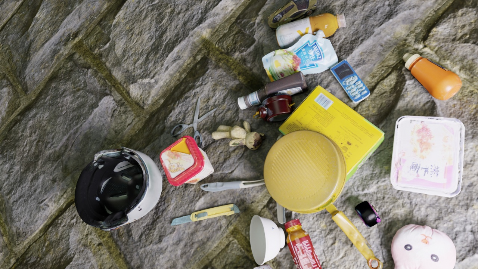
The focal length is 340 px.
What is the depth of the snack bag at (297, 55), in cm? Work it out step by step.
Edge pixels: (267, 76), (331, 44)
Actual size across the view ≈ 19.8 cm
Size in the image = sqrt((331 - 267)^2 + (76 - 44)^2) = 72 px
Distance from the camera = focal length * actual size / size in the image = 340 * 19.8 / 72 = 93.5 cm
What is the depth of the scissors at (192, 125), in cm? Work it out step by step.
Edge pixels: (217, 107), (200, 147)
Actual size across the view ≈ 13.5 cm
Size in the image = sqrt((217 - 200)^2 + (147 - 107)^2) = 43 px
Distance from the camera = focal length * actual size / size in the image = 340 * 13.5 / 43 = 106.7 cm
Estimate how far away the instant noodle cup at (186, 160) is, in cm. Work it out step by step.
Edge pixels: (172, 144), (197, 183)
Actual size across the view ≈ 13.0 cm
Size in the image = sqrt((197 - 172)^2 + (183 - 144)^2) = 46 px
Distance from the camera = focal length * actual size / size in the image = 340 * 13.0 / 46 = 96.1 cm
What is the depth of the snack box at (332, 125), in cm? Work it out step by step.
Edge pixels: (297, 107), (368, 158)
Actual size across the view ≈ 22.0 cm
Size in the image = sqrt((368 - 297)^2 + (158 - 107)^2) = 87 px
Distance from the camera = focal length * actual size / size in the image = 340 * 22.0 / 87 = 86.0 cm
